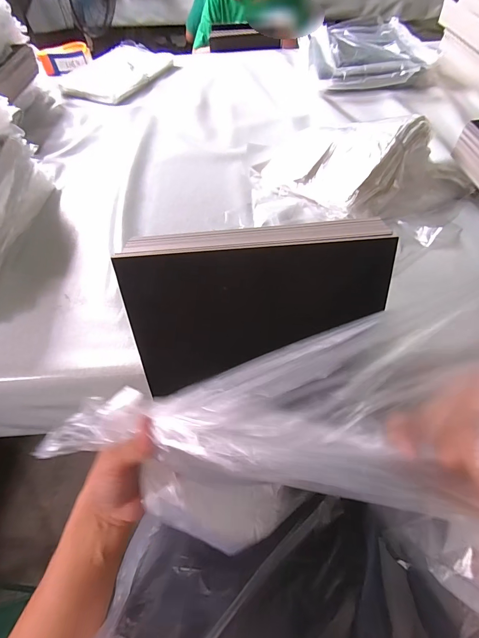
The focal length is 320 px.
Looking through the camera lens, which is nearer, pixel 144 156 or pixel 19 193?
pixel 19 193

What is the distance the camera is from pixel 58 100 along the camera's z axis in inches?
37.35

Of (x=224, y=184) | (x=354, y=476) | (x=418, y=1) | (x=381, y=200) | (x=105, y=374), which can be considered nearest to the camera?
(x=354, y=476)

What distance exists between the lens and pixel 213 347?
34.6cm

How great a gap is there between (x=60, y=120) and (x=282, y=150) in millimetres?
643

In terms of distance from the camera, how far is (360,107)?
881 mm

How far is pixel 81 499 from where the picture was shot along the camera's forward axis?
10.52 inches

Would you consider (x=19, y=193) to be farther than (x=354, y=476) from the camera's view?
Yes

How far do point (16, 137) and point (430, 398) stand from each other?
29.39 inches

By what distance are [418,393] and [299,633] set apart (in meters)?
0.197

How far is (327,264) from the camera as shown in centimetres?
31.0

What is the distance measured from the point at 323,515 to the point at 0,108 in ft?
2.655

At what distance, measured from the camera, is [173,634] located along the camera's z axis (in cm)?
23.1

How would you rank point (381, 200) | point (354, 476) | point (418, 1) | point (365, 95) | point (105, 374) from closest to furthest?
point (354, 476) < point (105, 374) < point (381, 200) < point (365, 95) < point (418, 1)

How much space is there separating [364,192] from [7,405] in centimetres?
67.5

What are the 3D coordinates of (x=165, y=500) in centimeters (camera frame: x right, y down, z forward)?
(-6.0, 14.8, 26.3)

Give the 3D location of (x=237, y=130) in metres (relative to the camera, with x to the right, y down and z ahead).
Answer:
(-0.004, -0.470, 0.805)

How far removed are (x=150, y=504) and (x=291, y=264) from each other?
0.245 meters

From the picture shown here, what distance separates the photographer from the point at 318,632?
0.232 metres

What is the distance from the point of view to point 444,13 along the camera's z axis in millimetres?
987

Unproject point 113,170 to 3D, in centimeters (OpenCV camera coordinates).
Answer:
(-28.2, -33.3, 71.9)

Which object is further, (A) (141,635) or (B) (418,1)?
(B) (418,1)

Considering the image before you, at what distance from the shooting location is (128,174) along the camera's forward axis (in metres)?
0.715
